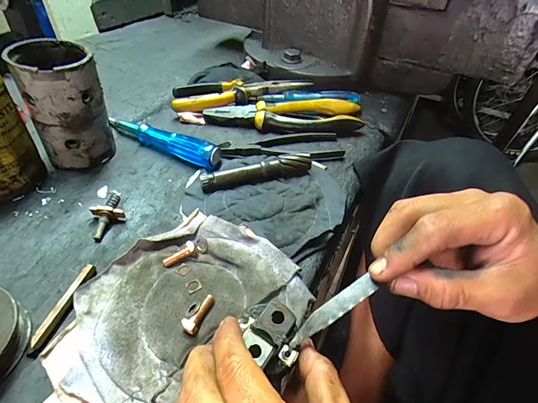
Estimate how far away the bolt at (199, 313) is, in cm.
22.0
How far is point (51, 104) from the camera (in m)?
0.284
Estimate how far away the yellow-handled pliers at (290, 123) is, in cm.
41.5
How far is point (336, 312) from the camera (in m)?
0.205
